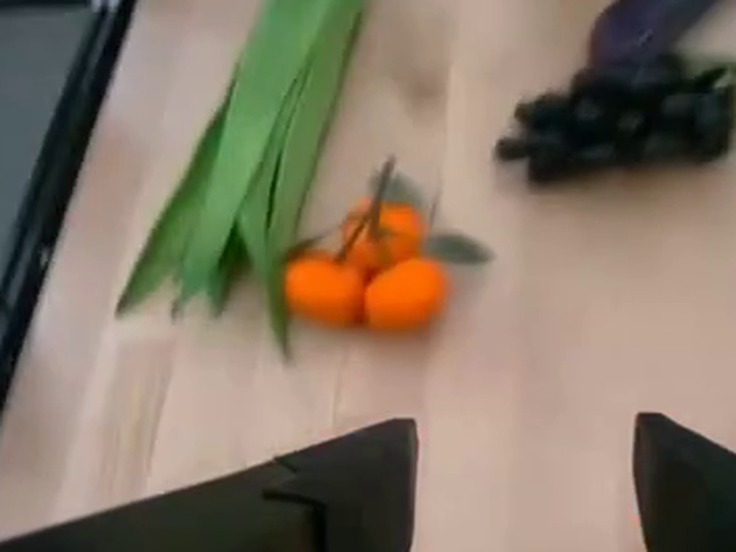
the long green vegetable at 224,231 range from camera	35.3 centimeters.
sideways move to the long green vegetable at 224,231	Left 13.4 centimeters.
